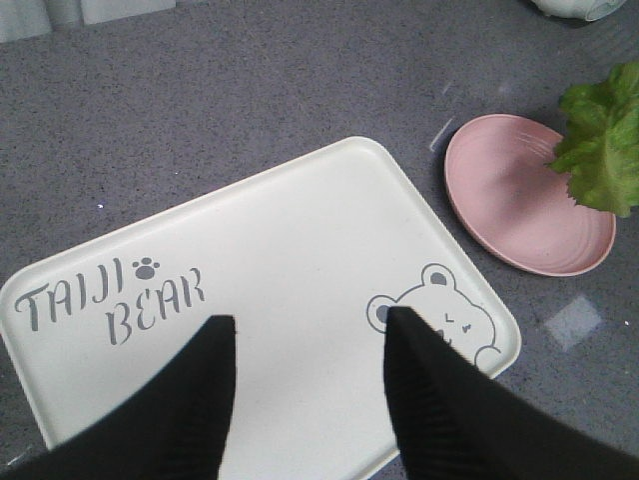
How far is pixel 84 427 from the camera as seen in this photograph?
13.87 inches

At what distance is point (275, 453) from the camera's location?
0.372 meters

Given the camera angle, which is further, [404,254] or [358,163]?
[358,163]

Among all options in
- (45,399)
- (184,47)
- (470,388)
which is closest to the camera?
(470,388)

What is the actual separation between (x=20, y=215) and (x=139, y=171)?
0.103 metres

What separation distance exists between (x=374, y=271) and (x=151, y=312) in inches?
7.91

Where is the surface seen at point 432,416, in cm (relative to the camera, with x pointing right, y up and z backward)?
(2.2, -3.4, -8.6)

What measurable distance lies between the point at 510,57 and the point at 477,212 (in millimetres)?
278

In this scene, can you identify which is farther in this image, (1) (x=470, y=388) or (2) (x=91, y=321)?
(2) (x=91, y=321)

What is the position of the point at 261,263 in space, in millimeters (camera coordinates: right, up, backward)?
(-42, -39, -441)

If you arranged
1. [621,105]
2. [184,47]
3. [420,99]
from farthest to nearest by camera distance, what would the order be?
[420,99] > [184,47] > [621,105]

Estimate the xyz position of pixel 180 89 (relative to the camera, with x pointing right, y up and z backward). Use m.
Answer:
(-0.133, 0.136, -0.520)

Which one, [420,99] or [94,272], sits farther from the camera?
[420,99]

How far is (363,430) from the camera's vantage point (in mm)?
395

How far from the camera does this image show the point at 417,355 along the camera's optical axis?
0.308ft

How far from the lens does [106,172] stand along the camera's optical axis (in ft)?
1.490

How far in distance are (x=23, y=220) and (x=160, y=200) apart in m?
0.110

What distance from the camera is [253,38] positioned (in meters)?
0.582

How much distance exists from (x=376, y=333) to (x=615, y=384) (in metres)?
0.240

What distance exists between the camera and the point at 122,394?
369 millimetres

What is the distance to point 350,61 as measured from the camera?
60.1cm

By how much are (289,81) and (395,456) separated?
1.287 feet

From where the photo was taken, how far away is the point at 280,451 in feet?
1.225
